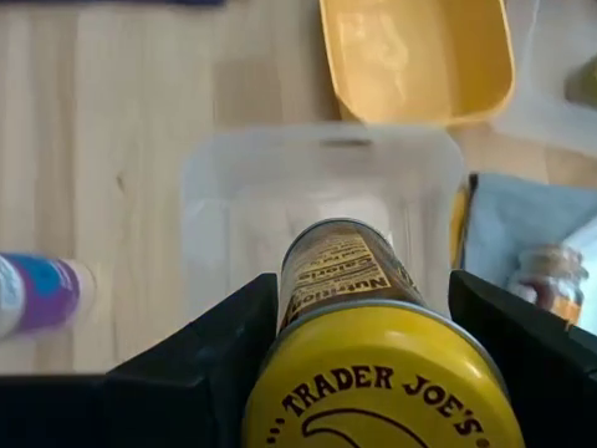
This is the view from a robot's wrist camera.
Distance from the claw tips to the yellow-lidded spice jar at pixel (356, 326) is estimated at 0.05 m.
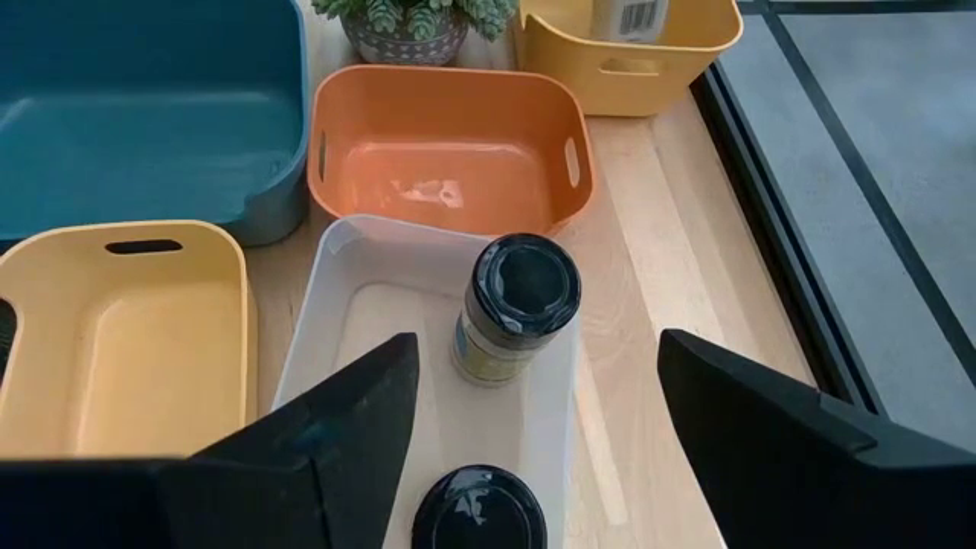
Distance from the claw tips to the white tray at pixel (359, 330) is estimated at 0.20 m.
